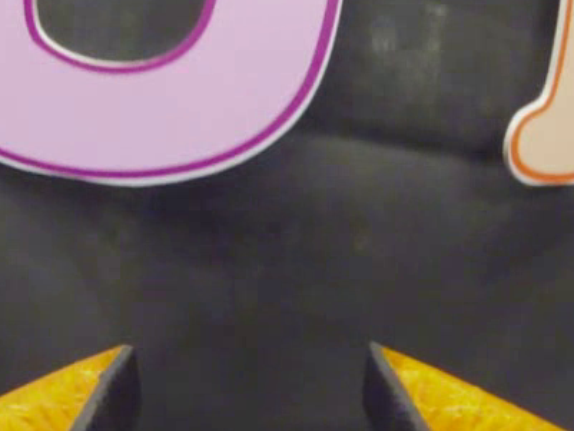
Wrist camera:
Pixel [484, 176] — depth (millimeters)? 271
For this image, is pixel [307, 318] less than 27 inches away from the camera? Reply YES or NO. YES
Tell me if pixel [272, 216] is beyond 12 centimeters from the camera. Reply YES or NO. YES
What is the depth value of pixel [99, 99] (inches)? 8.8
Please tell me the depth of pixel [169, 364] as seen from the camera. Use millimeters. 307
